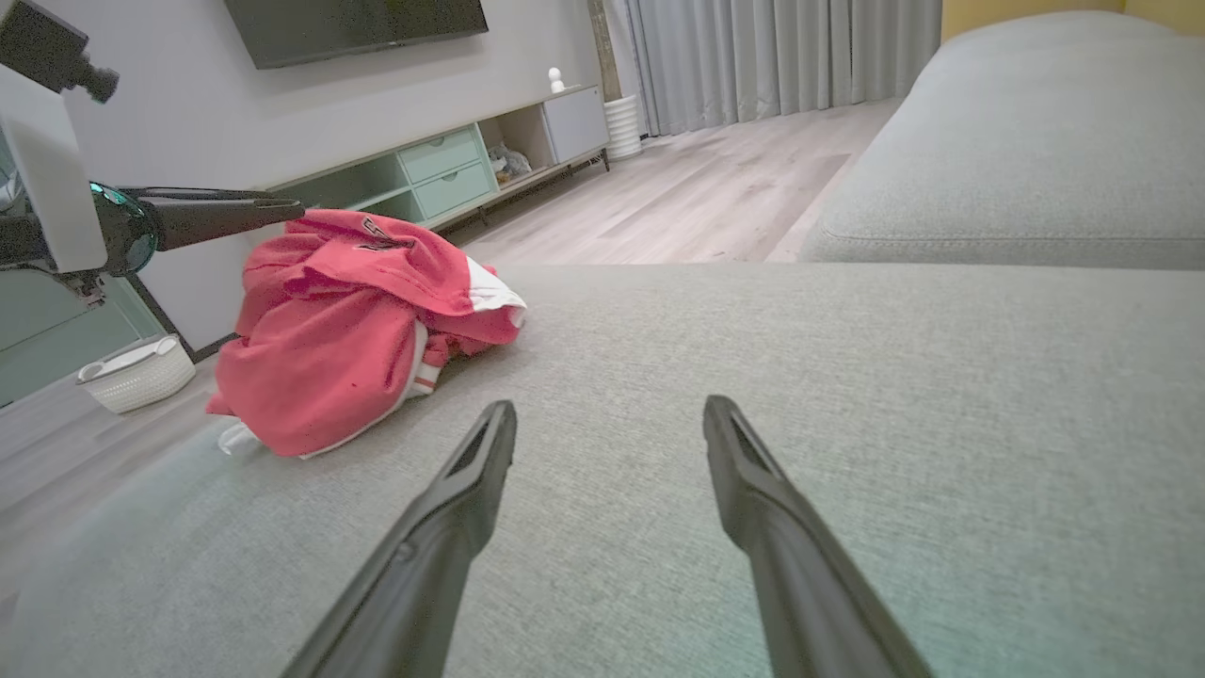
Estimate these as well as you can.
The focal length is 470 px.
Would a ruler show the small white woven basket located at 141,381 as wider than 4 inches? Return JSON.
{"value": true}
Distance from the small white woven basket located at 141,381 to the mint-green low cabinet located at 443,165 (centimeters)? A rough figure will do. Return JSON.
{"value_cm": 139}
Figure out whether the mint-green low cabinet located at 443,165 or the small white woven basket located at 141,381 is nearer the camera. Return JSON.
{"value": "small white woven basket"}
